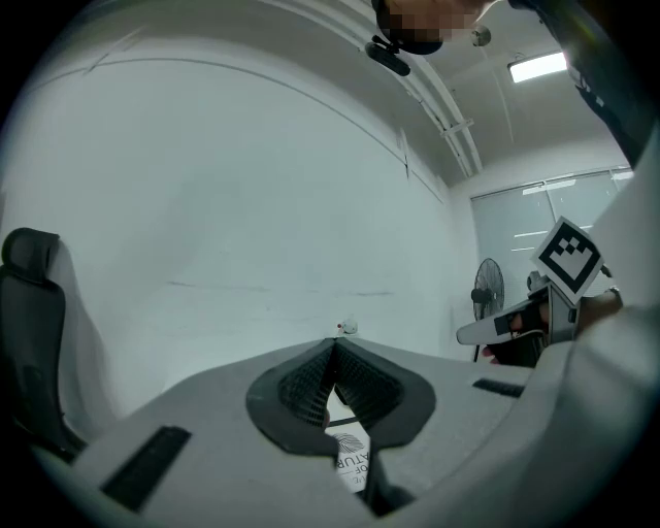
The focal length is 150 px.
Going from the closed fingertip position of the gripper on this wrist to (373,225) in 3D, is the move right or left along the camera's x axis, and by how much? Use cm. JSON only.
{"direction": "right", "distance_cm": 23.5}

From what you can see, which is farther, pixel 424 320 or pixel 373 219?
pixel 424 320

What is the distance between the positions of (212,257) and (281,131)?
0.591 meters

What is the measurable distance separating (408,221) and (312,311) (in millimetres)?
926

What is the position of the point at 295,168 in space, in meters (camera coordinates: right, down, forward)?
(-0.139, -0.387, 0.581)

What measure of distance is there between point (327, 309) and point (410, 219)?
0.914 metres

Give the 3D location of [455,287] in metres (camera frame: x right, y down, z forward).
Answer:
(1.604, 0.325, 1.650)

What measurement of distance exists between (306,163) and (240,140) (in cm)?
28.6

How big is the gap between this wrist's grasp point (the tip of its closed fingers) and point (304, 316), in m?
0.495

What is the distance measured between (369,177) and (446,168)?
205.9cm

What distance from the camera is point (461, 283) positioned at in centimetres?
167.3

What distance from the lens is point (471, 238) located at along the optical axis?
1615 mm

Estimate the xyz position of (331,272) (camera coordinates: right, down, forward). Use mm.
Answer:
(10, 46, 649)

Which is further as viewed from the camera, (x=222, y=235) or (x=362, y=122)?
(x=362, y=122)

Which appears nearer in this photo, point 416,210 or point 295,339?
point 295,339

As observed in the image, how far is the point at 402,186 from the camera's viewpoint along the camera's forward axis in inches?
41.07

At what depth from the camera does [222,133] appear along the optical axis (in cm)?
41.5

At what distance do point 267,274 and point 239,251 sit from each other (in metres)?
0.121

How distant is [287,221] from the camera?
556mm

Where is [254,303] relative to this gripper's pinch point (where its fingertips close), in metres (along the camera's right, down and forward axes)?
(-0.255, 0.085, 0.365)

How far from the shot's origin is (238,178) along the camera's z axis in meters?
0.460

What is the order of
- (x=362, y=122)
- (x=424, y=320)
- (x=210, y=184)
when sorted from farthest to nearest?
1. (x=424, y=320)
2. (x=362, y=122)
3. (x=210, y=184)

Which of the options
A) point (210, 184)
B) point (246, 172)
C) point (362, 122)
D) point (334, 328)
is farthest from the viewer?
point (362, 122)

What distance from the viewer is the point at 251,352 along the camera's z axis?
44.8cm

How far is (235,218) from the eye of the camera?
1.497 feet

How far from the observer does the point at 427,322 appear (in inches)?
44.94

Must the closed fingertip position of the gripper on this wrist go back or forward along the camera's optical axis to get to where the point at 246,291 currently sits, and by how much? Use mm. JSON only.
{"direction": "forward", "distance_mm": 356}
